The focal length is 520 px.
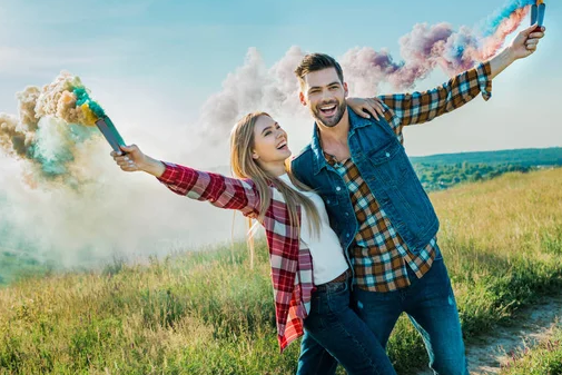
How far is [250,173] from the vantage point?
3167 millimetres

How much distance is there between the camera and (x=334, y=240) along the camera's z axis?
313 cm

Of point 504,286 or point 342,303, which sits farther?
point 504,286

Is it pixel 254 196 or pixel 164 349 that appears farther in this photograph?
pixel 164 349

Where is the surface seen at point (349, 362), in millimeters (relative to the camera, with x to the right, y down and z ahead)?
(381, 964, 2870)

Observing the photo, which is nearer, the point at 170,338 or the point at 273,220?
the point at 273,220

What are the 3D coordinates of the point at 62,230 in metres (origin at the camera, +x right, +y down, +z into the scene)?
(-8.91, 1.77, 21.20)

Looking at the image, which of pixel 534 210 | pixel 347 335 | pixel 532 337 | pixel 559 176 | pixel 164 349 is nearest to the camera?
pixel 347 335

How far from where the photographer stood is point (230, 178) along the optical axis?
3016 mm

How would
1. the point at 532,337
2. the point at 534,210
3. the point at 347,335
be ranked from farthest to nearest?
the point at 534,210 → the point at 532,337 → the point at 347,335

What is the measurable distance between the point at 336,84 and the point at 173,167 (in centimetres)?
119

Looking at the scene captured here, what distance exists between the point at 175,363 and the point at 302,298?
1.80m

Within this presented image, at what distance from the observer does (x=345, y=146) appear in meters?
3.51

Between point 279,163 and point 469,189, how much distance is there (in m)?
16.9

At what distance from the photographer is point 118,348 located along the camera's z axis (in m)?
4.73

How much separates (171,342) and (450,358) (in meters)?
2.58

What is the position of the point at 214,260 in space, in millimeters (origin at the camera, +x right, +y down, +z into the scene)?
(-1022, 1124, 7952)

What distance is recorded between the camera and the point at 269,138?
3.19 meters

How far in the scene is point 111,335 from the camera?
5.07m

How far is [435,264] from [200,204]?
3111 cm

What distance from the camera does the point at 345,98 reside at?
3.51 metres

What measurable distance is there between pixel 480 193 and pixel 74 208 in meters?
15.8

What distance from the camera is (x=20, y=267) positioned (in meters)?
12.3
